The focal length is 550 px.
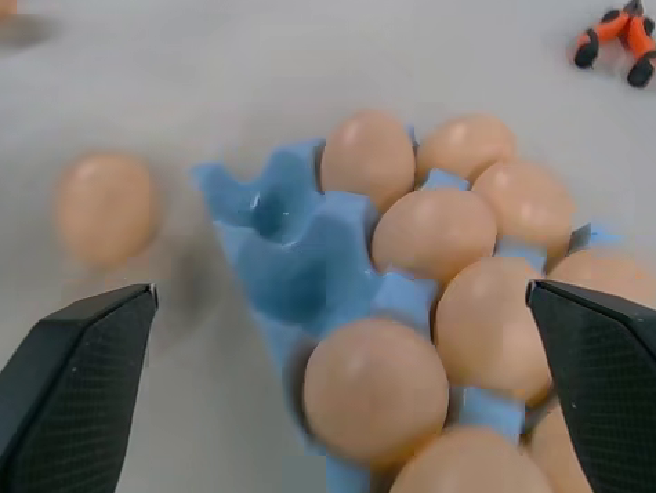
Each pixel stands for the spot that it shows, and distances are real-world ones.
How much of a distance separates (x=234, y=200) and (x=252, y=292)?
52mm

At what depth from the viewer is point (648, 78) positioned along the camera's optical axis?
1.229 ft

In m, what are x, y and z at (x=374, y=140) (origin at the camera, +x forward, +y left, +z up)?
(0.226, -0.019, 0.044)

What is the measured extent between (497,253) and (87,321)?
151 millimetres

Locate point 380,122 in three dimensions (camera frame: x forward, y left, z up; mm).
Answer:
(229, -22, 52)

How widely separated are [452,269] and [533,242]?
39 millimetres

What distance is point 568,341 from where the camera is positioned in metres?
0.090

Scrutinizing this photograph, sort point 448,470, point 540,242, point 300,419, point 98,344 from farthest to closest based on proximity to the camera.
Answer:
1. point 540,242
2. point 300,419
3. point 448,470
4. point 98,344

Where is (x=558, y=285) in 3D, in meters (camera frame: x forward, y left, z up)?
(0.098, -0.041, -0.007)

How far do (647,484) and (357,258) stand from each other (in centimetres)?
13.9

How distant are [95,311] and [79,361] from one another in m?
0.011

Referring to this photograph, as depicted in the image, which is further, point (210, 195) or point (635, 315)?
point (210, 195)

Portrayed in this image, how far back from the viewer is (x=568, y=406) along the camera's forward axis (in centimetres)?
8.9

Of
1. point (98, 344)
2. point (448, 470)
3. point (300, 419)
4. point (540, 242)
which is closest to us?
point (98, 344)

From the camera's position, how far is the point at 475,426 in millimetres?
149

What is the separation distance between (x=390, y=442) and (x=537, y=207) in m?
0.113

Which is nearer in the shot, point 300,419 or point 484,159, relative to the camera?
point 300,419

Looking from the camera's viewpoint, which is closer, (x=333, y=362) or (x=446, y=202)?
(x=333, y=362)

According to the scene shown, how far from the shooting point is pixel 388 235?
7.71 inches

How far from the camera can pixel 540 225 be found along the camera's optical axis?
204mm

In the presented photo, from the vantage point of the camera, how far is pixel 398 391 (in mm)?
142

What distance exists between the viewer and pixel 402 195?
0.224 m

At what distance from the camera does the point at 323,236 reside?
0.204 meters
